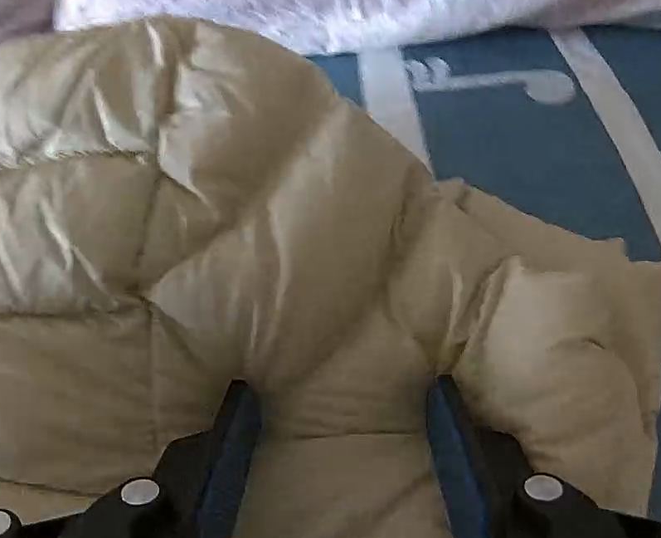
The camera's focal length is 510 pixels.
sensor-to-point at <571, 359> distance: 3.7 inches
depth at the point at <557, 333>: 3.9 inches
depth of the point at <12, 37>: 12.1 inches
